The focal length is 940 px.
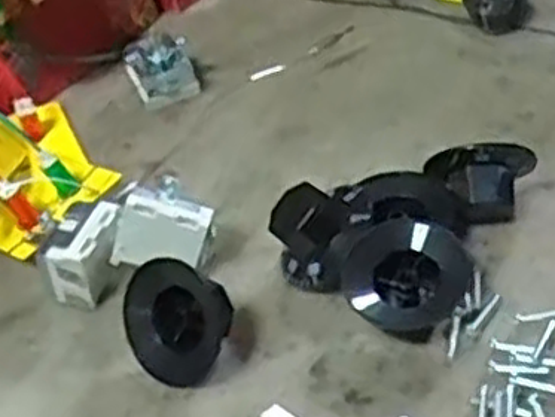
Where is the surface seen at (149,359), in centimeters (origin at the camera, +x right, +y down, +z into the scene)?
(-4.9, 5.9, 37.4)

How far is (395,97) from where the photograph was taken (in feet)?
1.603

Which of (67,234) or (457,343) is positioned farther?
(67,234)

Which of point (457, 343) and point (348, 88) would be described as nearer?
point (457, 343)

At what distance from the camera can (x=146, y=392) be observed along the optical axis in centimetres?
36.9

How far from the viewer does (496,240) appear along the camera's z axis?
15.62 inches

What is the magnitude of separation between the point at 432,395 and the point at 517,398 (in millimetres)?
31

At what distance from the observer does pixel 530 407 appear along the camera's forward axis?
1.073 ft

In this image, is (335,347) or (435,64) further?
(435,64)

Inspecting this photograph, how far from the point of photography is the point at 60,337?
40.1cm

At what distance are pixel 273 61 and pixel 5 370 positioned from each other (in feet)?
0.768

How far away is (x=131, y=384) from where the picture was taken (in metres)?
0.373

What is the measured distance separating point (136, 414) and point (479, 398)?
12.9cm

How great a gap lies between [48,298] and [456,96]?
0.738ft

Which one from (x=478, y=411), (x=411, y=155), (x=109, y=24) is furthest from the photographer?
(x=109, y=24)

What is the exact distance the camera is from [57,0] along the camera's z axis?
0.553m

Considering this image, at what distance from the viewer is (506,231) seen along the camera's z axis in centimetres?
39.9

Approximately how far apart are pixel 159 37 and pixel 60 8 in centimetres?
7.6

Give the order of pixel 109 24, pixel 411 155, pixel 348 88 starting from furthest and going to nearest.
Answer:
pixel 109 24
pixel 348 88
pixel 411 155

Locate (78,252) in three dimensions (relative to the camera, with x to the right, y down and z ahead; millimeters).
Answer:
(-81, 18, 393)

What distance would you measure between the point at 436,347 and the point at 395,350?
0.016 metres

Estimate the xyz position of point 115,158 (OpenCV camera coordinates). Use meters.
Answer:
(-0.084, -0.026, 0.497)

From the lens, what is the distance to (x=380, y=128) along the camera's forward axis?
0.474m
